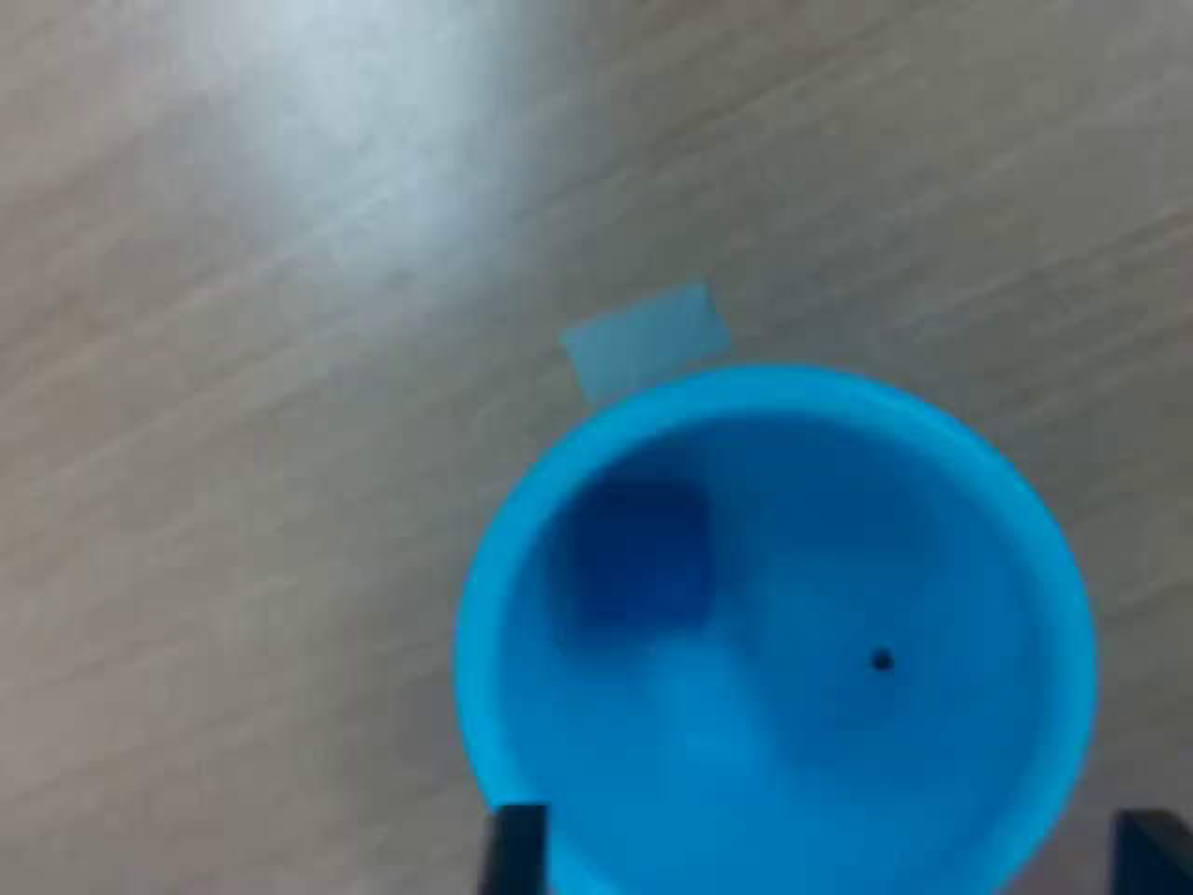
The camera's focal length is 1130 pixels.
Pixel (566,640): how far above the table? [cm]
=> Approximately 2.7 centimeters.
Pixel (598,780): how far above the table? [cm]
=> Approximately 4.6 centimeters.
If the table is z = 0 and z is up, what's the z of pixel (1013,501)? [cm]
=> Approximately 7.6 centimeters.
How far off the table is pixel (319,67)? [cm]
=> Approximately 0.0 centimeters.
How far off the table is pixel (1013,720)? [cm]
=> Approximately 6.1 centimeters.
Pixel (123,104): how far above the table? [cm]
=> Approximately 0.0 centimeters.
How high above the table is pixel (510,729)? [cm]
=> Approximately 6.9 centimeters.
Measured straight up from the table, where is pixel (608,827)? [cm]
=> Approximately 5.6 centimeters.
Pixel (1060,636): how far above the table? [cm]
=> Approximately 7.5 centimeters.
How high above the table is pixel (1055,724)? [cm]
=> Approximately 7.4 centimeters.
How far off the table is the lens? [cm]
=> Approximately 24.9 centimeters.
